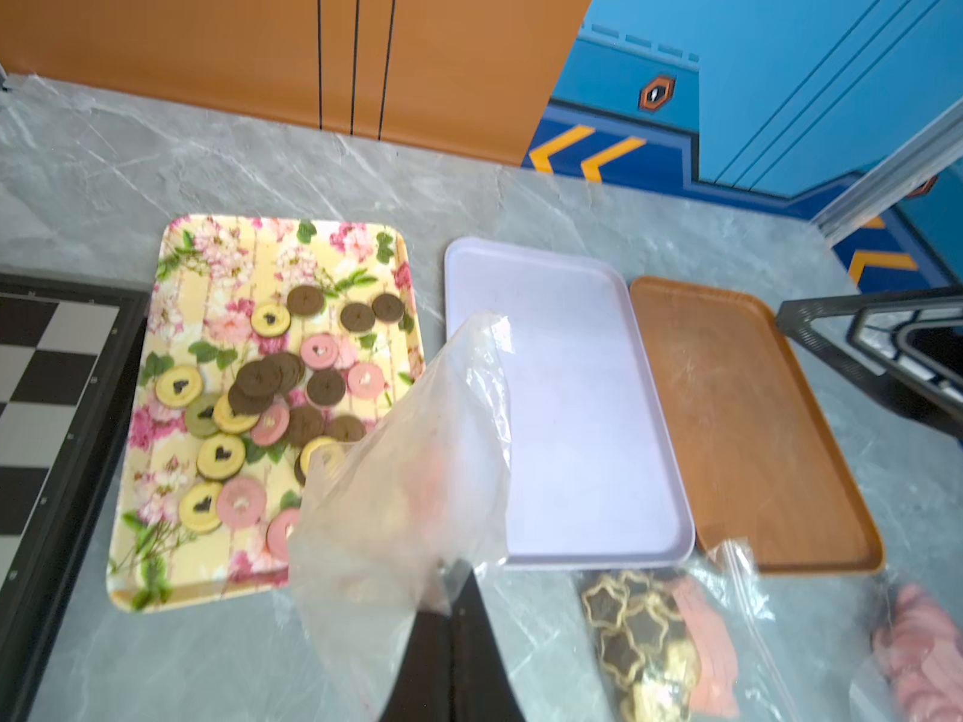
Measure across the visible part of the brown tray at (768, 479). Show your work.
Actual size: about 30.9 cm
Edge pixels: (720, 289), (799, 573)
Size in the image = sqrt((799 - 720)^2 + (573 - 289)^2) = 295 px
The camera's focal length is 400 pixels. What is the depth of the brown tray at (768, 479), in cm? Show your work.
Depth = focal length * actual size / size in the image = 400 * 30.9 / 295 = 41.9 cm
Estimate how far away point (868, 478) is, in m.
0.45
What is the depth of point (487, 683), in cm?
6.1
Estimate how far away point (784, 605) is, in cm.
35.3
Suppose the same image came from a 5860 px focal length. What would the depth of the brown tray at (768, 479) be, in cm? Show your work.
Depth = focal length * actual size / size in the image = 5860 * 30.9 / 295 = 613.8 cm
